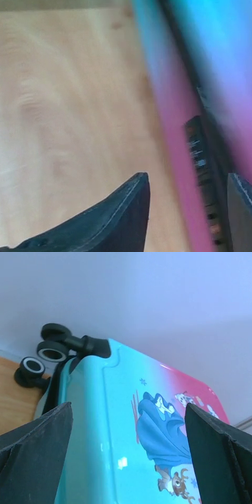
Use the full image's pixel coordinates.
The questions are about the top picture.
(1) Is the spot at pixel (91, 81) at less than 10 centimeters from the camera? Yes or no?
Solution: No.
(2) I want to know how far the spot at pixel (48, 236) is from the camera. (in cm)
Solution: 8.6 centimeters.
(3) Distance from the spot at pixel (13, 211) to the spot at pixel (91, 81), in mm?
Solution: 125 millimeters.
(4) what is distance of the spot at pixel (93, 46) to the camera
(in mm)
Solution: 320 millimeters.
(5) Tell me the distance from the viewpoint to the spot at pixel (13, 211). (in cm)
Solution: 26.1 centimeters.
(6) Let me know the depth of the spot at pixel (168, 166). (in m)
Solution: 0.298 meters.
